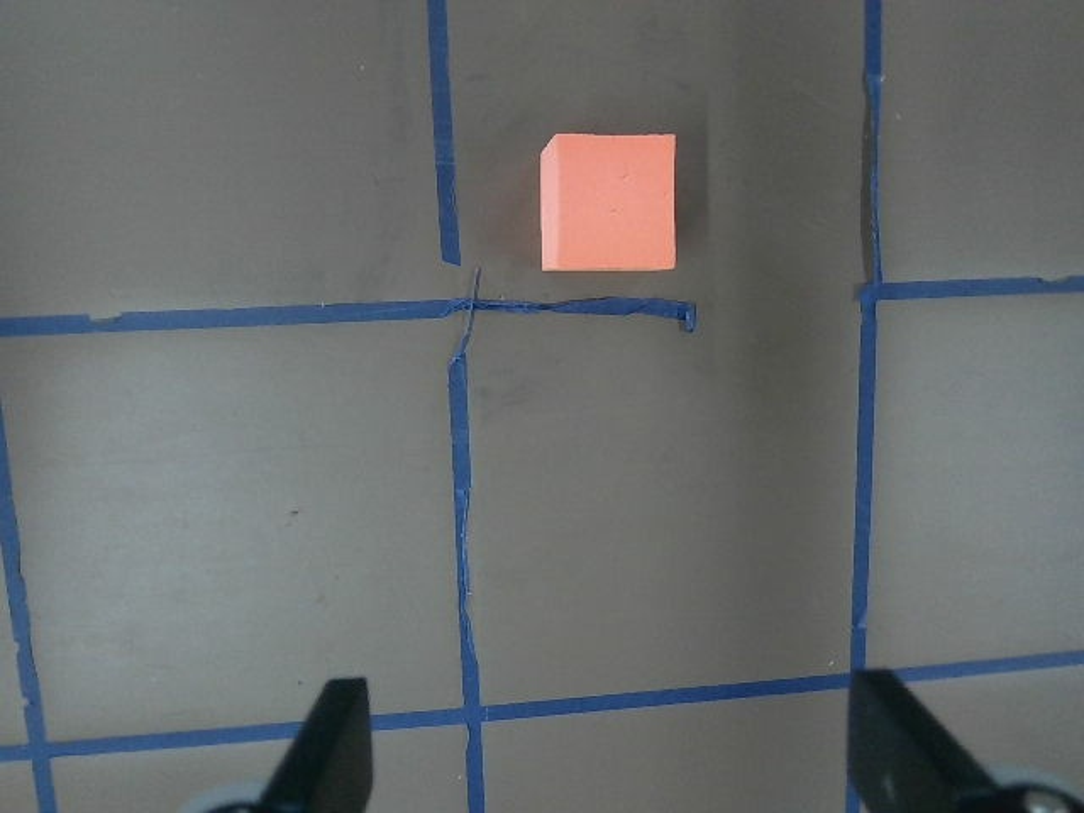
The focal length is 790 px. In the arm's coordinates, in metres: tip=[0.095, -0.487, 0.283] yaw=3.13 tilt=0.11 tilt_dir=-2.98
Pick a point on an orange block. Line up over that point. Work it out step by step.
Orange block: pixel (607, 185)
Going straight down, the gripper lands at: (515, 468)
Offset right in the picture ≈ 0.043 m
Offset up in the picture ≈ 0.145 m
Picture right, in the arm's axes = (cos(yaw), sin(yaw)) = (cos(3.13), sin(3.13)) = (-1.000, 0.012)
Picture up, in the arm's axes = (-sin(yaw), cos(yaw)) = (-0.012, -1.000)
Move = offset right × picture right + offset up × picture up = 0.043 × (-1.000, 0.012) + 0.145 × (-0.012, -1.000) = (-0.045, -0.144) m
New position = tip + move = (0.095, -0.487) + (-0.045, -0.144) = (0.050, -0.631) m
Distance to move = √((-0.045)² + (-0.144)²) = 0.151 m
Lined up to begin with (within 0.02 m)? 0.151 ≥ 0.02, so no
